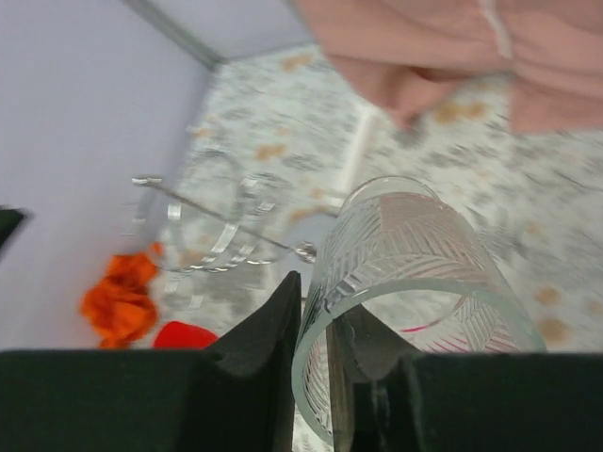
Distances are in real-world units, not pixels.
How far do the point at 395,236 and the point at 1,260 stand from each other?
83.3 cm

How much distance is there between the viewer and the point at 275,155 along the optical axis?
2.560 feet

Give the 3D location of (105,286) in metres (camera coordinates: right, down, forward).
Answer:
(-0.401, 0.125, 0.847)

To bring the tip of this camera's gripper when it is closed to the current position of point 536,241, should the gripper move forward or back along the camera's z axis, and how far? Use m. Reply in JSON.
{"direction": "forward", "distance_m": 0.317}

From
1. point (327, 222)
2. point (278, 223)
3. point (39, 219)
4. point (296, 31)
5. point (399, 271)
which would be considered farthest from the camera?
point (296, 31)

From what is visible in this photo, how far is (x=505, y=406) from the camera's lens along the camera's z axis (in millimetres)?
30

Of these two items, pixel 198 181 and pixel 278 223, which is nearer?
pixel 278 223

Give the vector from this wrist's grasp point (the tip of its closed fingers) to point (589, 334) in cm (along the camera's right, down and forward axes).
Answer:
(29.6, 9.4, 26.0)

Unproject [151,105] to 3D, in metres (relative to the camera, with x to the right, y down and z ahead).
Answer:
(-0.335, -0.268, 0.923)

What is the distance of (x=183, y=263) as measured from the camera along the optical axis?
84.1 centimetres

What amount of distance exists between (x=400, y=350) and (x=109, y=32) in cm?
96.0

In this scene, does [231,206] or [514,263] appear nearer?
[514,263]

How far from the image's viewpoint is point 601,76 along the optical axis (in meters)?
0.40

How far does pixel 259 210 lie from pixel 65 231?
1.280 feet

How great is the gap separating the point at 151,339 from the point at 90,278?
0.603ft

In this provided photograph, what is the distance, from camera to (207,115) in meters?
0.96

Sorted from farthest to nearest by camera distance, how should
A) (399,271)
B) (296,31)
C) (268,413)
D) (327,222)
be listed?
1. (296,31)
2. (327,222)
3. (399,271)
4. (268,413)

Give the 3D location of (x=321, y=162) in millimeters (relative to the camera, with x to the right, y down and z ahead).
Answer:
(36, -109, 705)

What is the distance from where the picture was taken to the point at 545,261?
45.4cm

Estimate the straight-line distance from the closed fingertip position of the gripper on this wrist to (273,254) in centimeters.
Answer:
55.7

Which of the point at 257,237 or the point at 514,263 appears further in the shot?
the point at 257,237

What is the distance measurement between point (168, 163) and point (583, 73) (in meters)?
0.82

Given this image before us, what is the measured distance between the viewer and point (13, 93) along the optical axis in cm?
72.8

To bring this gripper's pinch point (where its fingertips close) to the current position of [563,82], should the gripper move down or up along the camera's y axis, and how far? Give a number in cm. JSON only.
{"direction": "up", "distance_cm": 17.8}

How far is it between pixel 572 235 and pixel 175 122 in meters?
0.84

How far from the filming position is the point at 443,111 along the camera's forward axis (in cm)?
59.5

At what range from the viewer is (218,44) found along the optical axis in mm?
965
